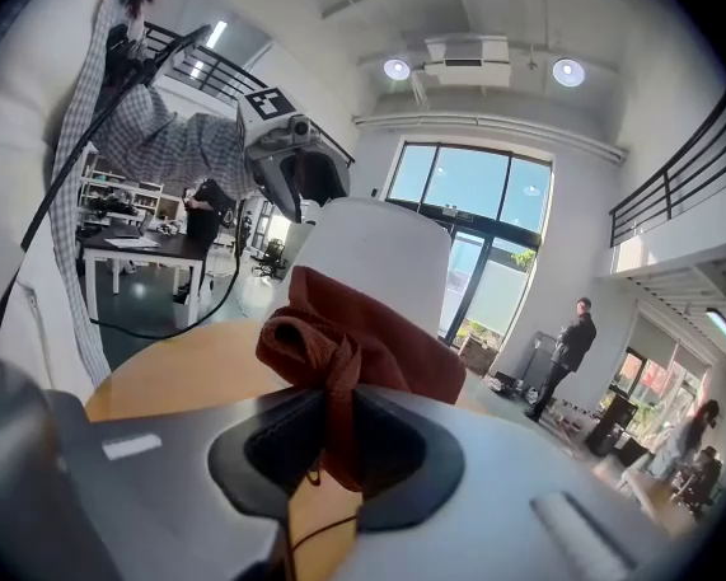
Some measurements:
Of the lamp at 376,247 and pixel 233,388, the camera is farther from pixel 233,388.
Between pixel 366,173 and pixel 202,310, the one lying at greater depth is pixel 366,173.
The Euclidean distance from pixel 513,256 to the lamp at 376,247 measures 4.01 m.
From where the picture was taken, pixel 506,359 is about 2.72 m away.
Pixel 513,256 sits 3.03 m from the camera.
